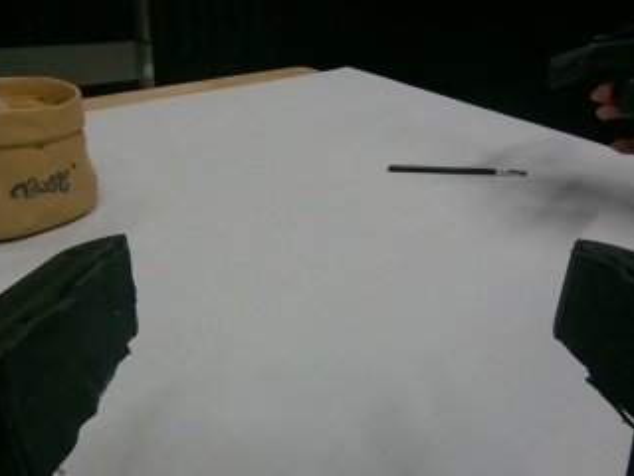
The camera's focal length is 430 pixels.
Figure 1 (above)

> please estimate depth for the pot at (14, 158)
9.1 inches
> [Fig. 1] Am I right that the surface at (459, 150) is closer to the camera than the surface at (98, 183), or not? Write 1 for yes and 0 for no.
0
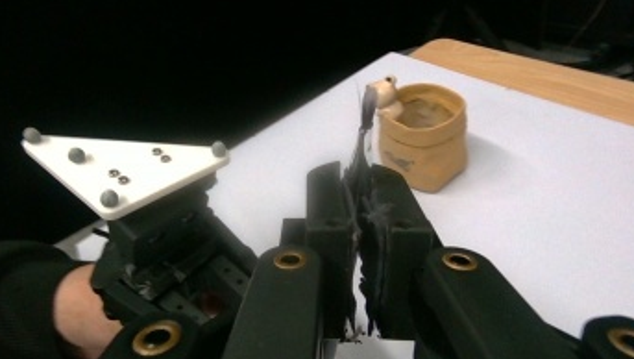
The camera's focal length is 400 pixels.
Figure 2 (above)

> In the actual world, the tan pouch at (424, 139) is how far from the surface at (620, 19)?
57.4 inches
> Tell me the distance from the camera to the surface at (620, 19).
53.1 inches
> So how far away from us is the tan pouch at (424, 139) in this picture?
13.4 inches
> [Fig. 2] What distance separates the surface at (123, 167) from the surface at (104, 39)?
33.4 inches
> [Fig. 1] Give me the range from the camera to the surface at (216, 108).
19.5 inches
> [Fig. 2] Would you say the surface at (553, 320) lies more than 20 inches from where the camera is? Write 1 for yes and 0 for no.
0
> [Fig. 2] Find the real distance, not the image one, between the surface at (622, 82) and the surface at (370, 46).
38.3 inches
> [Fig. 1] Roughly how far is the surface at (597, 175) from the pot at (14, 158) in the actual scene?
21.0 inches
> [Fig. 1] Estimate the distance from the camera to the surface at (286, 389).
7.6 inches
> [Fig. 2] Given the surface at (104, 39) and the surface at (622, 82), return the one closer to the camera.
the surface at (622, 82)
